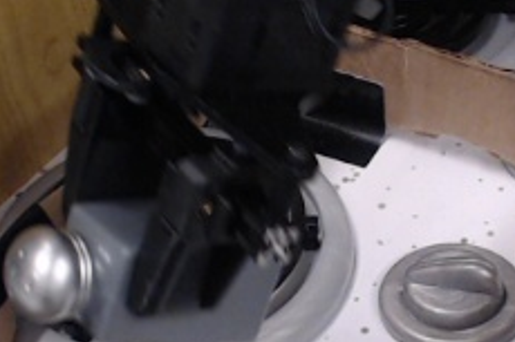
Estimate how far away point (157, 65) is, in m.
0.345
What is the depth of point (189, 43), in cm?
33.7
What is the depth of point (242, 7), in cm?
33.2
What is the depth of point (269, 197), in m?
0.334
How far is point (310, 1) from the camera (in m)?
0.344
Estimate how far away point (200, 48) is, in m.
0.334
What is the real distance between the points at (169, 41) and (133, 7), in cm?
3.3
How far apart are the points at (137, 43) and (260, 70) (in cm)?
3.4
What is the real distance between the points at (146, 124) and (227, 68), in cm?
3.8
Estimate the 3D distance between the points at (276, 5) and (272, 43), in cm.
1.1
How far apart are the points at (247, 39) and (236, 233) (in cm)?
4.9
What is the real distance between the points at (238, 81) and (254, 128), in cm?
1.8
